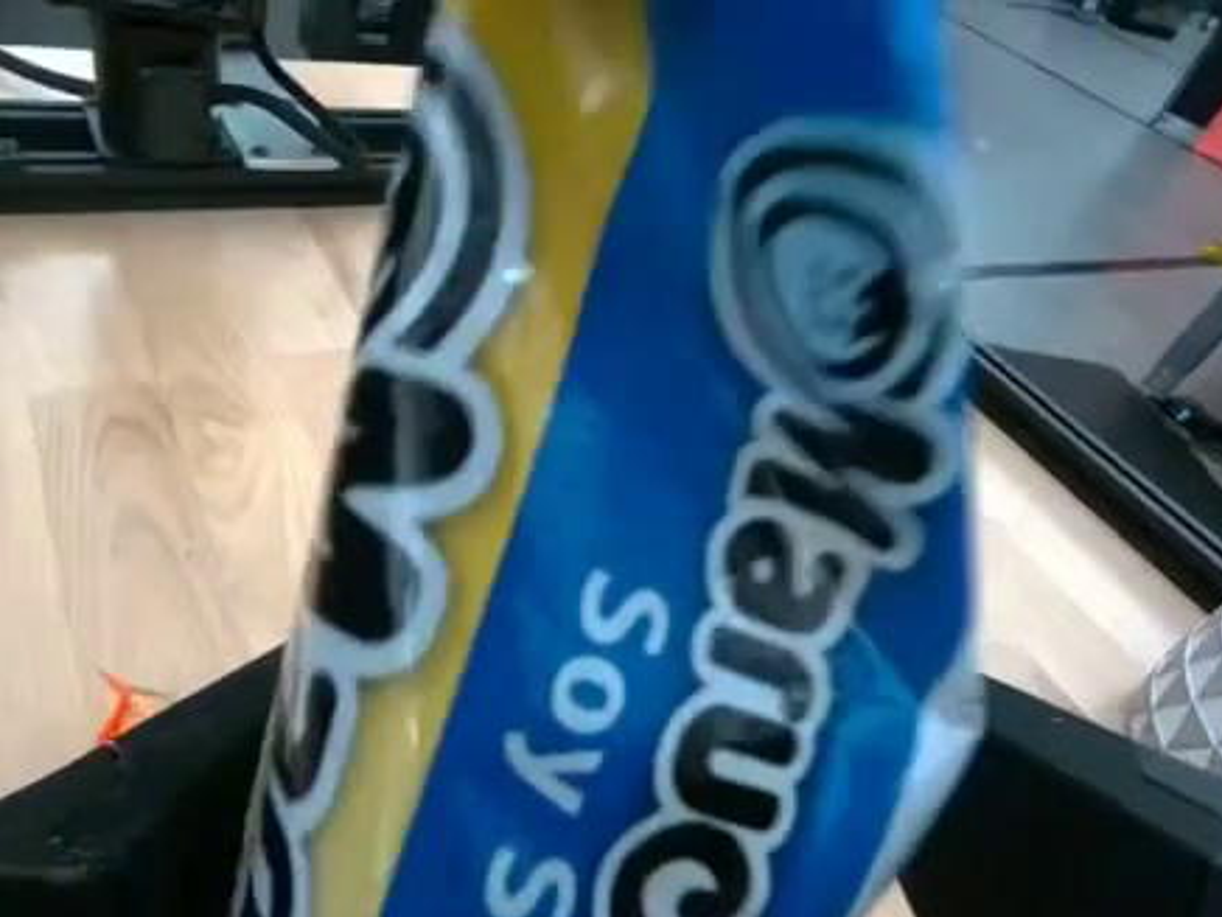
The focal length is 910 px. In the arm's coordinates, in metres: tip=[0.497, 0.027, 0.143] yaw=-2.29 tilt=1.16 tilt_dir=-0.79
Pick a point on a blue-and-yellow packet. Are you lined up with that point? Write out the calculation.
Blue-and-yellow packet: at (632, 716)
Spot straight below the gripper: (582, 665)
Gap right in the image ≈ -0.007 m, after correcting for the viewing angle (in raw pixels, the point is right of the landing spot)
Gap up in the image ≈ -0.031 m
Image right, in the arm's axes = (cos(yaw), sin(yaw)) = (cos(-2.29), sin(-2.29)) = (-0.659, -0.752)
Image up, in the arm's axes = (-sin(yaw), cos(yaw)) = (0.752, -0.659)
Move = gap right × image right + gap up × image up = -0.007 × (-0.659, -0.752) + (-0.031) × (0.752, -0.659) = (-0.019, 0.026) m
New position = tip + move = (0.497, 0.027) + (-0.019, 0.026) = (0.478, 0.053) m
Length of the move = √((-0.019)² + 0.026²) = 0.032 m
Lined up (within 0.02 m)? 0.032 ≥ 0.02, so no
